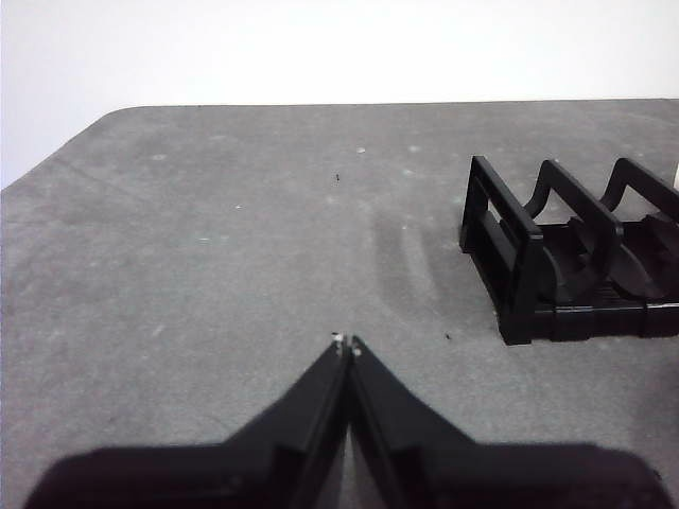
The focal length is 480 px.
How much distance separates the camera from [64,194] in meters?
0.477

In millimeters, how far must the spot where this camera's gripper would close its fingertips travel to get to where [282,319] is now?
189

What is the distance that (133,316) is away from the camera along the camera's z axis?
0.321m

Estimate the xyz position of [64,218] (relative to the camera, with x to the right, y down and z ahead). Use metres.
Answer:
(-0.255, -0.033, 0.436)

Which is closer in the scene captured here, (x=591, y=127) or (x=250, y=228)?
(x=250, y=228)

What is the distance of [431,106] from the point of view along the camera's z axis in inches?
28.04

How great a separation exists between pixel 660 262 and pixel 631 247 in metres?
0.027

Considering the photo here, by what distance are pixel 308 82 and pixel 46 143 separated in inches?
16.40

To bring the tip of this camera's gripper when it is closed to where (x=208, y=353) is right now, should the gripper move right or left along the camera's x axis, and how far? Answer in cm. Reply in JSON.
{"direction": "left", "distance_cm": 8.4}

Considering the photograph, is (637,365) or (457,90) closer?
(637,365)

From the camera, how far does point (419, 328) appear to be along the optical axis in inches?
12.12

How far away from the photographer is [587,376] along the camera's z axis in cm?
27.3

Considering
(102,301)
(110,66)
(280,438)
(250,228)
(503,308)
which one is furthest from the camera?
(110,66)

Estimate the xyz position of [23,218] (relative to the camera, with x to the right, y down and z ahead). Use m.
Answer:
(-0.292, -0.033, 0.437)

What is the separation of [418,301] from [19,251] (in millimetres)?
320

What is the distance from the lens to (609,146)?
57.1 centimetres

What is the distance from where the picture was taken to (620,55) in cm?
71.0

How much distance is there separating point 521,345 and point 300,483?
0.827ft

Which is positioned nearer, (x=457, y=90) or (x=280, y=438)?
(x=280, y=438)

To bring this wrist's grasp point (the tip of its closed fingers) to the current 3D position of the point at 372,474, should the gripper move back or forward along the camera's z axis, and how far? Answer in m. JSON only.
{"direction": "back", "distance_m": 0.043}

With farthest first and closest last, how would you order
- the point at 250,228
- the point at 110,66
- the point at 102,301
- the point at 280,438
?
1. the point at 110,66
2. the point at 250,228
3. the point at 102,301
4. the point at 280,438

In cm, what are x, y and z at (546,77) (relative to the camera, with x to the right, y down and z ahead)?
(29.8, -26.6, 72.5)

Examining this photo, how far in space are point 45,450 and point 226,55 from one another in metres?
0.594

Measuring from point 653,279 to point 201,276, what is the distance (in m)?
0.313

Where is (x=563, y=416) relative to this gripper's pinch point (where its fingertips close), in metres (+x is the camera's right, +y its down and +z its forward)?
(0.112, 0.057, 0.119)

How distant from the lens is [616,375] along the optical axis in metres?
0.274

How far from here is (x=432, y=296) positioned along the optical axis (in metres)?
0.335
